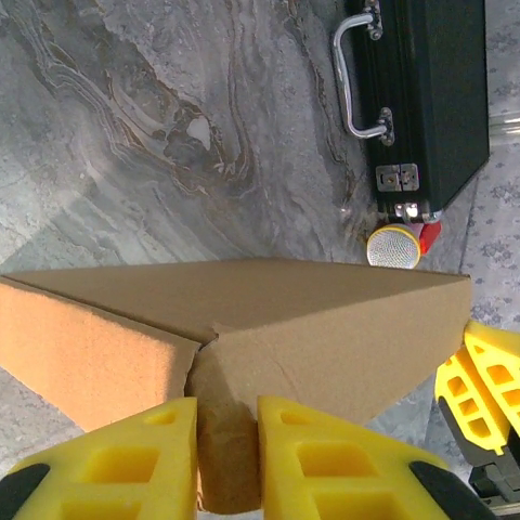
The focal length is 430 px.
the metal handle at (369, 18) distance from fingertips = 38.2 cm
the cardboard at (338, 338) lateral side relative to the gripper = right
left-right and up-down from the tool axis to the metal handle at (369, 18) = 12.3 cm right and 10.3 cm up
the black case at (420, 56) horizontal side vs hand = right
